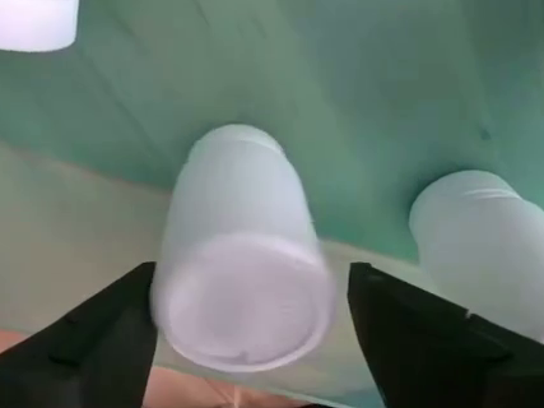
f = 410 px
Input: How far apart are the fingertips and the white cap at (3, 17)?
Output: 8 cm
